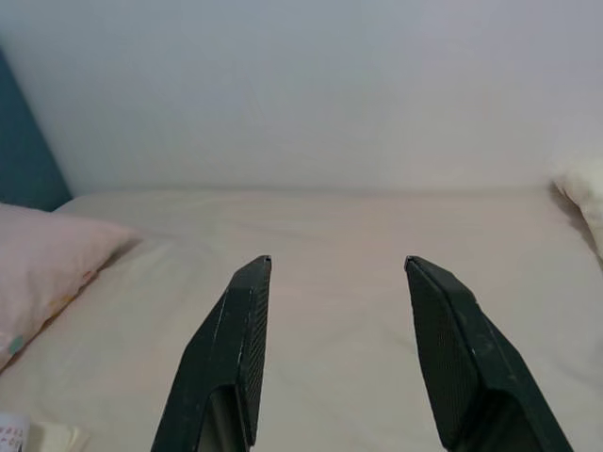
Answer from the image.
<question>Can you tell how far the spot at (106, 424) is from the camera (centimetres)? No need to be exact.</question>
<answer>47 cm</answer>
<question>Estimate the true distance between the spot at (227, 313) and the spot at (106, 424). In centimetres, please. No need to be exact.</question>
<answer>51 cm</answer>
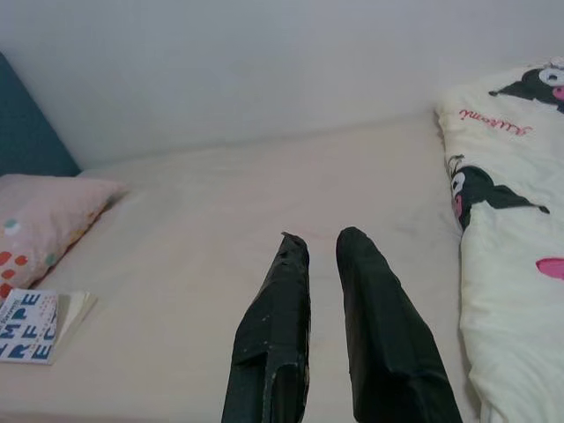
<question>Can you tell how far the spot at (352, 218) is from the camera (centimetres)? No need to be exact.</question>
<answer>72 cm</answer>
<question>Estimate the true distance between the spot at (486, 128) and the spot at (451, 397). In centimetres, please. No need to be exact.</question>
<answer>81 cm</answer>
